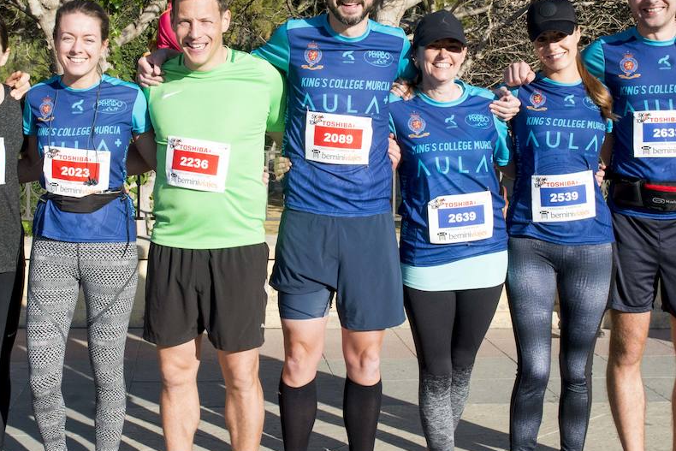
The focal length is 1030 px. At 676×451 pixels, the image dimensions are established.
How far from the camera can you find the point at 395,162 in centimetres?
390

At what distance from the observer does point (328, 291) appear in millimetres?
3823

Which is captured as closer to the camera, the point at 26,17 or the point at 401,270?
the point at 401,270

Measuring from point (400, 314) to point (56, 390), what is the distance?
1.33m

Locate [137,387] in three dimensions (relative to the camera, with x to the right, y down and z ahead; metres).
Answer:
(-1.14, 0.92, 5.84)

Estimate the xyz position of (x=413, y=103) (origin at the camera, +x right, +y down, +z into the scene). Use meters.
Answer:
(0.28, -0.45, 3.87)

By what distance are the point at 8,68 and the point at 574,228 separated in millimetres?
17175

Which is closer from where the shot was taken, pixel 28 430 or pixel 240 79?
pixel 240 79

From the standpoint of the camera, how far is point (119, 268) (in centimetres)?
383

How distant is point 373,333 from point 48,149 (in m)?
1.38

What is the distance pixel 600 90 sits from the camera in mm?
3866

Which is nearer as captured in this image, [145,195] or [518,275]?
[518,275]

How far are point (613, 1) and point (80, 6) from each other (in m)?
6.78

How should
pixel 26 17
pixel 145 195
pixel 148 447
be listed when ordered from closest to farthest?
1. pixel 148 447
2. pixel 145 195
3. pixel 26 17

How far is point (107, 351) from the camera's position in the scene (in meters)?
3.86

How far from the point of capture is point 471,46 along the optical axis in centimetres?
975

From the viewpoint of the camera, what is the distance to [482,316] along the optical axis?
3.88m

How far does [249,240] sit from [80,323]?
397 centimetres

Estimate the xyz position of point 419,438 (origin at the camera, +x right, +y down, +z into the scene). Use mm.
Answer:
(388, 1015, 4987)

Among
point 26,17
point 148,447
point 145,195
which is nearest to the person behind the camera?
point 148,447

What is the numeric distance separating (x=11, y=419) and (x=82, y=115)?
203cm

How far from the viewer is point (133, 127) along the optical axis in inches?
152

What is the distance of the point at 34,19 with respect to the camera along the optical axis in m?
9.48
